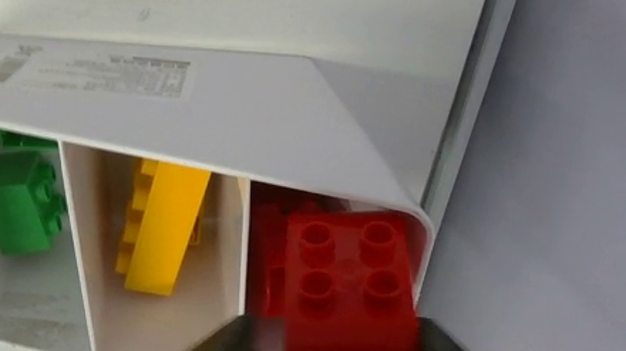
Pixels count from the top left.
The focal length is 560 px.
Operator: Is the claim 'the red brick seen at (349, 311) is nearer the camera than the green brick seen at (19, 198)' true?
Robot: yes
Operator: If the red brick seen at (349, 311) were turned to face the green brick seen at (19, 198), would it be facing to the right or left in the photo?
Robot: left
Operator: Which direction, left or right, should a viewer glance to move from the green brick seen at (19, 198) over to the yellow brick seen at (164, 226) in this picture?
Robot: right
Operator: Placing cropped thumbnails of the red brick seen at (349, 311) and the yellow brick seen at (164, 226) side by side in their original left-to-right order, which would be at the left end, the red brick seen at (349, 311) or the yellow brick seen at (164, 226)?
Robot: the yellow brick
Operator: In a re-render with exponential distance fog, which would show stronger contrast, the green brick seen at (19, 198) or the red brick seen at (349, 311)?
Robot: the red brick
